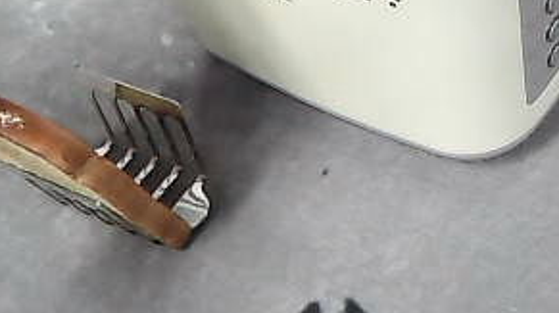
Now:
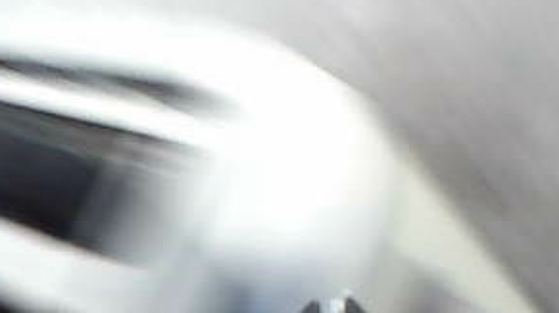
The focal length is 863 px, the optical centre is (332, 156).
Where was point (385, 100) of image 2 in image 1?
out of view
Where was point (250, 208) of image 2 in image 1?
out of view
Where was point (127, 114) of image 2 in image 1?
out of view
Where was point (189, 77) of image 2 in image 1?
out of view
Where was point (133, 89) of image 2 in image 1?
out of view
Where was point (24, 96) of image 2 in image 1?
out of view
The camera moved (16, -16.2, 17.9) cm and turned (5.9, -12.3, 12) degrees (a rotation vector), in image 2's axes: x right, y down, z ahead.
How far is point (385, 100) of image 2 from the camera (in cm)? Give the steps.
Match in image 1: out of view, so can't triangulate
Estimated depth ~ 47.1 cm
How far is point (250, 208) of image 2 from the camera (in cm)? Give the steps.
Match in image 1: out of view, so can't triangulate
Estimated depth ~ 19.9 cm
